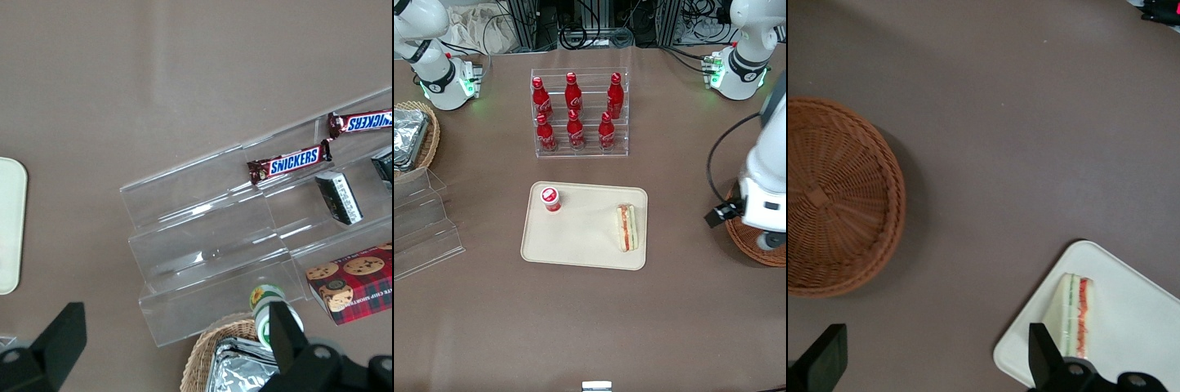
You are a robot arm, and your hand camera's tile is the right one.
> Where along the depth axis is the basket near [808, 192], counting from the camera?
Approximately 48.4cm.
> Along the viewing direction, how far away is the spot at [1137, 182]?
Approximately 49.6cm.
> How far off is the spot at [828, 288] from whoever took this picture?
Approximately 46.4cm.
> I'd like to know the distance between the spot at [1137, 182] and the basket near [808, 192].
Approximately 51.0cm.
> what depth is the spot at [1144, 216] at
Approximately 50.1cm.
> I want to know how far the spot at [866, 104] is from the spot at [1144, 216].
Approximately 46.9cm.
